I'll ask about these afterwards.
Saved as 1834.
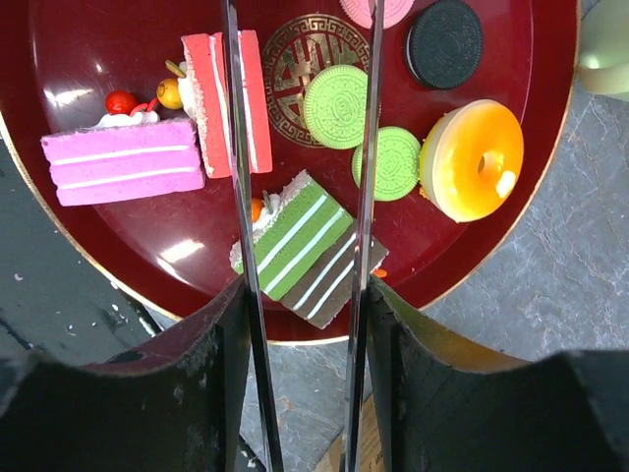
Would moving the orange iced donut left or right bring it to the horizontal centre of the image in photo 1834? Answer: left
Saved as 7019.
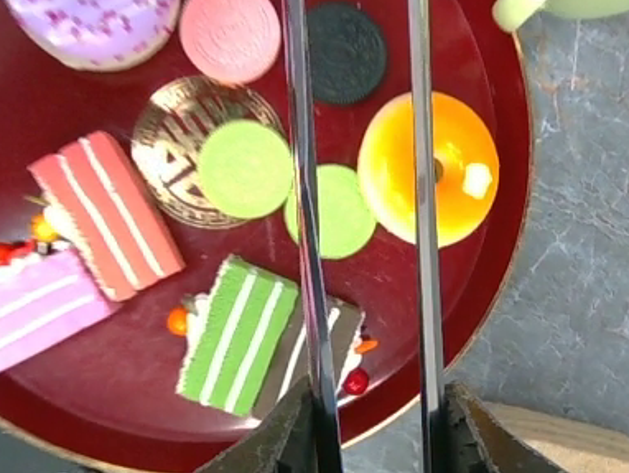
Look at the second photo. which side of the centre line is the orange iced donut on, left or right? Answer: right
